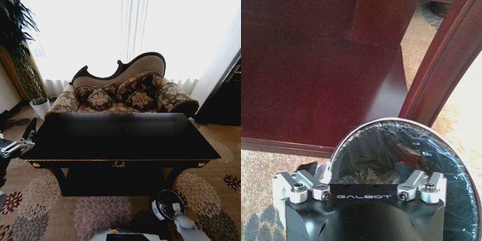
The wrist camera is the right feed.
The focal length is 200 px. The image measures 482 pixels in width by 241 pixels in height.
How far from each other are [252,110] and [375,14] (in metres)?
0.48

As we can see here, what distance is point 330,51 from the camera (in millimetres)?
672

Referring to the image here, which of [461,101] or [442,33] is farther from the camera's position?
[461,101]

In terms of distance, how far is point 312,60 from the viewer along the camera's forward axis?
635mm

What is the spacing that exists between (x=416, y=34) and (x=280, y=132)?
815 millimetres

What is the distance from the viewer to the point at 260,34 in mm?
644

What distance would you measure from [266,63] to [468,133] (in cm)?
70.9

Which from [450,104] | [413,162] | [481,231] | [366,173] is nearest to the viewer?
[481,231]

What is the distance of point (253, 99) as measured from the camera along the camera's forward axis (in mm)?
518

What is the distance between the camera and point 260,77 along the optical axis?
0.56 meters

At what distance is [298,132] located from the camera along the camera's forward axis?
500 mm

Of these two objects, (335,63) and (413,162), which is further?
(335,63)

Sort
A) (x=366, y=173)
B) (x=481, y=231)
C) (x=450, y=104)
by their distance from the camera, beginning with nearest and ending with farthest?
(x=481, y=231) < (x=366, y=173) < (x=450, y=104)

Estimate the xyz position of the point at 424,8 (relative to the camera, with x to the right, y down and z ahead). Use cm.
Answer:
(35.6, -63.4, 114.0)

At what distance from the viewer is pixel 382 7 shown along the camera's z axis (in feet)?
2.05

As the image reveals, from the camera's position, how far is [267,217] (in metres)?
0.45

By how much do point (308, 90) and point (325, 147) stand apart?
0.610 feet

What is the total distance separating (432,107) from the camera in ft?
1.37

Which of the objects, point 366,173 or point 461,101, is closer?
point 366,173

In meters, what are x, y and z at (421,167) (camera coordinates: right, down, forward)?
(0.122, 0.095, 0.409)

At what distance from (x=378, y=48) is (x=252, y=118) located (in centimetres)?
49.1

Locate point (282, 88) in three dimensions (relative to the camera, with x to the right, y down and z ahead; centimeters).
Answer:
(-22.8, -9.4, 55.7)

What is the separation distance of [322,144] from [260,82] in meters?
0.27
